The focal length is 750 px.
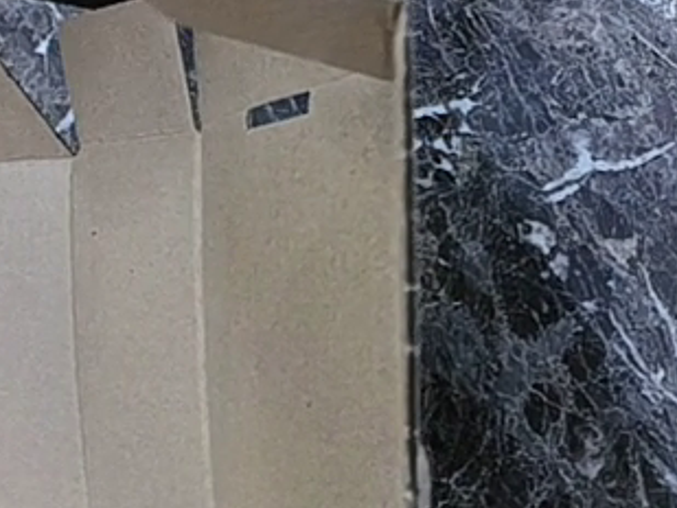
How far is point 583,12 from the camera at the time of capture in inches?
13.28

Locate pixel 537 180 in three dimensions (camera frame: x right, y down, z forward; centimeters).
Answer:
(8.3, -3.1, 30.3)

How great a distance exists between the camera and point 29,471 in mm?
218

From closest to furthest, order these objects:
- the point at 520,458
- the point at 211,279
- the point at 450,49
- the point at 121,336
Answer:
the point at 211,279
the point at 121,336
the point at 520,458
the point at 450,49

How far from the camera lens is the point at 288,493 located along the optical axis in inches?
5.80

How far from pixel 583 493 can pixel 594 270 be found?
0.293 ft

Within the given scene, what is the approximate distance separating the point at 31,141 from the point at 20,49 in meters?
0.129

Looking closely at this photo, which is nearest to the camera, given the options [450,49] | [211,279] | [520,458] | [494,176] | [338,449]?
[338,449]

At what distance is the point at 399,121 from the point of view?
111mm

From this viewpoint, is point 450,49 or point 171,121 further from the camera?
point 450,49

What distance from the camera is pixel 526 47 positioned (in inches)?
12.93

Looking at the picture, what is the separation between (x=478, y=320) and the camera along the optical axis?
28.2 centimetres

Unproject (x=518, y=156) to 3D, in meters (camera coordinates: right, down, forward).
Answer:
(0.075, -0.041, 0.307)

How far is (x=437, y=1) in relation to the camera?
337 millimetres

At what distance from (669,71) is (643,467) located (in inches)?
7.35

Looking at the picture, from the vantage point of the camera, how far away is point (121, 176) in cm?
21.1

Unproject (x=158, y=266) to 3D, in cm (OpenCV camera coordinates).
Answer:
(-5.0, 0.3, 20.4)

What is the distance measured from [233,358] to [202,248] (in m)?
0.034

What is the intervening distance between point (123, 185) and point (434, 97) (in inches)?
6.11

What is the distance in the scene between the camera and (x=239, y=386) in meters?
0.172

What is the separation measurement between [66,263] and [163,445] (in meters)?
0.063

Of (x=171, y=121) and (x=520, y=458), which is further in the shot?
(x=520, y=458)

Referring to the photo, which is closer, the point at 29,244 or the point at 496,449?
the point at 29,244
